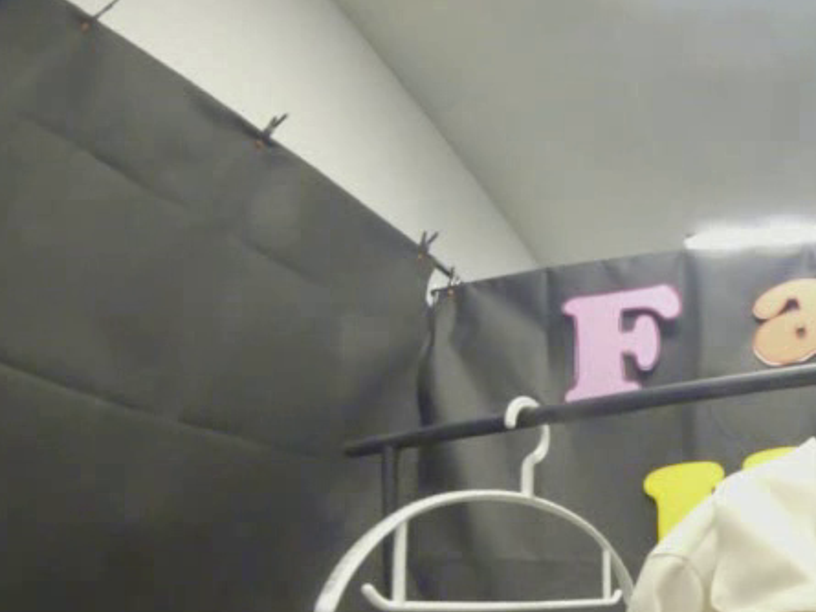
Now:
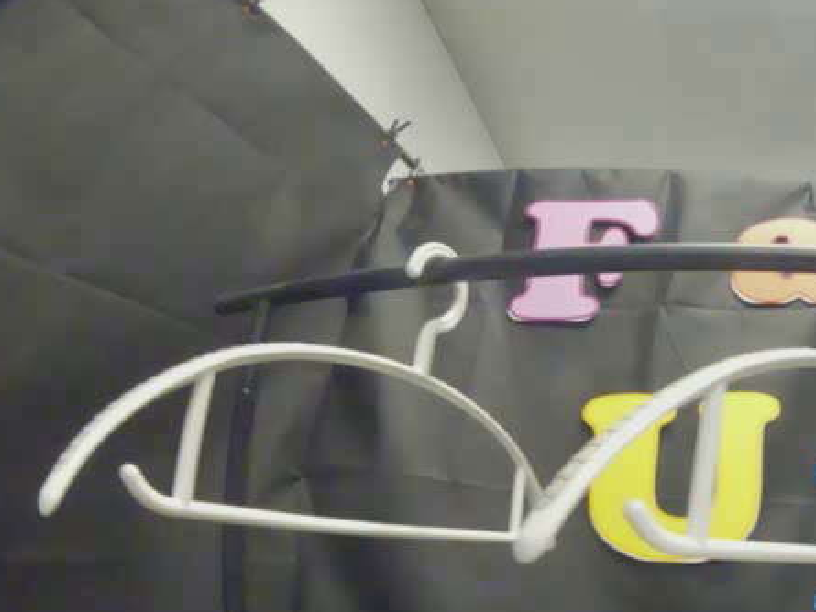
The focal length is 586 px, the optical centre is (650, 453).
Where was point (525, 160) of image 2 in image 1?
[549, 253]
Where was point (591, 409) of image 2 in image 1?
[650, 482]
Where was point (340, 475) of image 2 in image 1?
[439, 563]
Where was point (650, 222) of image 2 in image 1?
[673, 305]
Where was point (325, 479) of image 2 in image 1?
[426, 568]
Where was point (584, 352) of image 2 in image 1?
[636, 434]
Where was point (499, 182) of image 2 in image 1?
[532, 282]
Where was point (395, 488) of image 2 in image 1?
[491, 569]
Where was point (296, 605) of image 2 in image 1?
out of view
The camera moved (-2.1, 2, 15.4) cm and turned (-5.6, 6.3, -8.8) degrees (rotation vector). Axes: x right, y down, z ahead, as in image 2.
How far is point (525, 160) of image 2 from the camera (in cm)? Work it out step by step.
In image 1: (549, 253)
Lens distortion: too large to triangulate
Depth by eye ≈ 223.0 cm
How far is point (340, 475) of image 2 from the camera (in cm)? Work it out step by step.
In image 1: (439, 563)
Lens distortion: too large to triangulate
Depth by eye ≈ 91.7 cm
